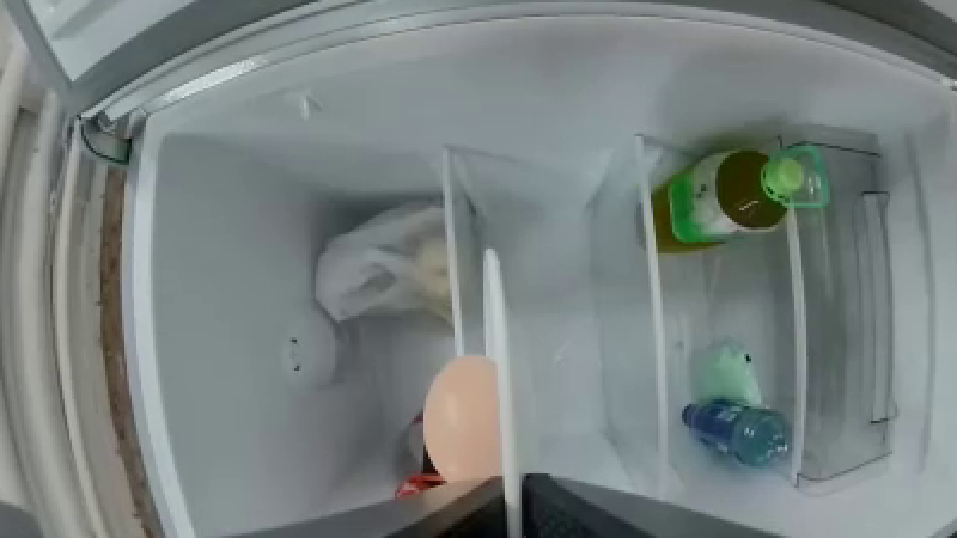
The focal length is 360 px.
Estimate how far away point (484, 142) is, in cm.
34.3
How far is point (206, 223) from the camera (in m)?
0.26
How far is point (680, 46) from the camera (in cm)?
20.3
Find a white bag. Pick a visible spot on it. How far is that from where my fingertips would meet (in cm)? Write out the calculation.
Where the fingertips would meet: pixel (497, 482), depth ≈ 10.7 cm
White bag: pixel (388, 264), depth ≈ 44.5 cm
Ahead = object depth − fingertip depth = 44.5 − 10.7 = 33.8 cm
Right of the fingertips ≈ -16.1 cm
Down from the fingertips ≈ -11.5 cm
Total distance = √(ahead² + right² + down²) = √(33.8² + (-16.1)² + (-11.5)²) = 39.2 cm
